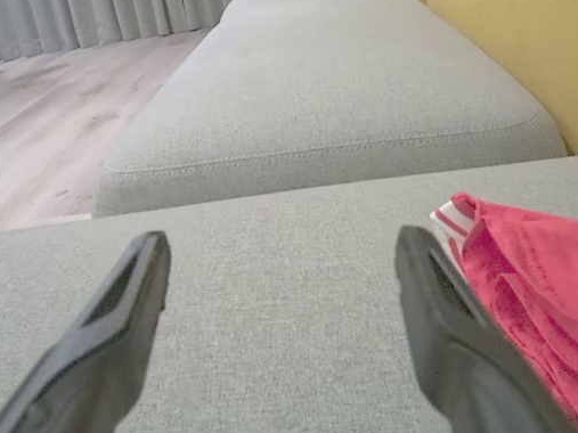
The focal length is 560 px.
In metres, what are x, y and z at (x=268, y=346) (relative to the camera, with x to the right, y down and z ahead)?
(-0.010, 0.062, 0.267)

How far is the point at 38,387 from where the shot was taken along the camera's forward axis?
0.071 m

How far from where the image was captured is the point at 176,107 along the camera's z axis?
75.2 centimetres

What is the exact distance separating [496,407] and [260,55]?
894 mm

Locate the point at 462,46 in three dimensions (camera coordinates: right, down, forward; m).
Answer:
(0.264, -0.261, 0.858)

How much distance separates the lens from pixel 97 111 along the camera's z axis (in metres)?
2.161

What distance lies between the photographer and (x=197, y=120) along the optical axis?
696mm

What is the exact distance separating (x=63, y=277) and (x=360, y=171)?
0.357 meters

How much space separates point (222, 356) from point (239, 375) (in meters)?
0.016

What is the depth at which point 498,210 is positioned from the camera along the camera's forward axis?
0.915 feet

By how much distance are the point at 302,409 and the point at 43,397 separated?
0.177m

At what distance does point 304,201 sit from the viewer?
42.5 centimetres

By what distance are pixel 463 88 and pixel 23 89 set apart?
258.9 cm

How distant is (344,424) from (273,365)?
0.046 meters

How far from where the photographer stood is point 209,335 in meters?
0.280

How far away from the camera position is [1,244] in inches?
16.94

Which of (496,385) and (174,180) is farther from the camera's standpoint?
(174,180)

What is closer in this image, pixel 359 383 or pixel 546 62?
pixel 359 383

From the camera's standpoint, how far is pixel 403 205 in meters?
0.389

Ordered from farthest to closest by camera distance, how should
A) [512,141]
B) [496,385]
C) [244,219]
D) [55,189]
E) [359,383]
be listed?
[55,189] > [512,141] > [244,219] > [359,383] > [496,385]

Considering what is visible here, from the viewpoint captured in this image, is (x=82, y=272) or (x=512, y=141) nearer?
(x=82, y=272)

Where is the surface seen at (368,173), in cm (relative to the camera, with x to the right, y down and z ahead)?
(8.7, -4.7, 62.1)

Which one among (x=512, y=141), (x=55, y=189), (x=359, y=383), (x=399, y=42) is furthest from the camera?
(x=55, y=189)
